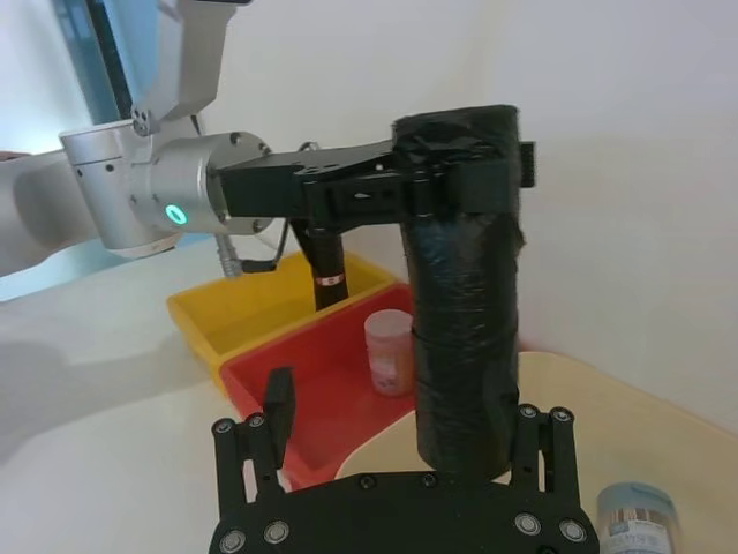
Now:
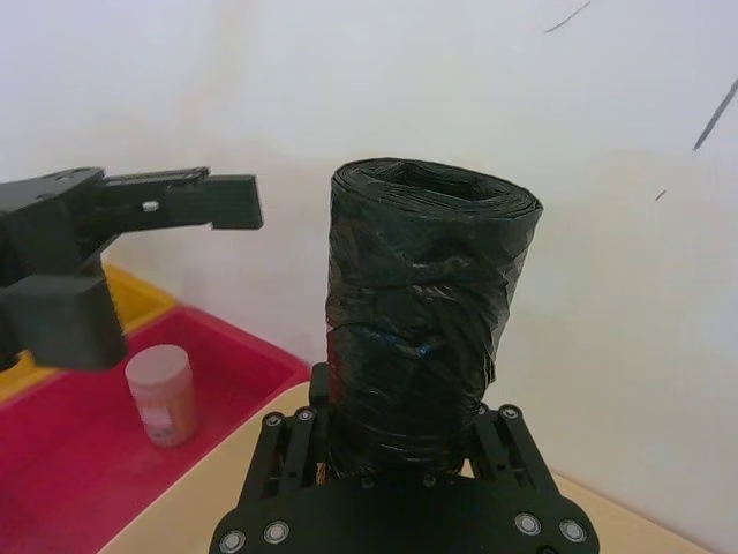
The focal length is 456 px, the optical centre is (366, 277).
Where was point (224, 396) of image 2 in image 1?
hidden
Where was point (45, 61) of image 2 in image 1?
[317, 86]
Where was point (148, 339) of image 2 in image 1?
[378, 305]
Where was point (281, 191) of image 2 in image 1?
hidden
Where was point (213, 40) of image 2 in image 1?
[462, 53]
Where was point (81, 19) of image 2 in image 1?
[352, 50]
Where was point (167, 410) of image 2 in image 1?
[394, 361]
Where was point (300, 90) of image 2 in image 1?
[539, 87]
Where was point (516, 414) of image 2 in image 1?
on the gripper
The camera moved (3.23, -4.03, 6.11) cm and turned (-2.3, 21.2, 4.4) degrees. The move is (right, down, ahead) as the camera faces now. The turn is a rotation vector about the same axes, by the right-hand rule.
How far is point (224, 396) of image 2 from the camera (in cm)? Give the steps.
Same point in image 1: hidden, so can't triangulate
Depth by eye ≈ 45.3 cm
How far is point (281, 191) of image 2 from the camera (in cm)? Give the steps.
Same point in image 1: hidden, so can't triangulate
Depth by eye ≈ 34.9 cm
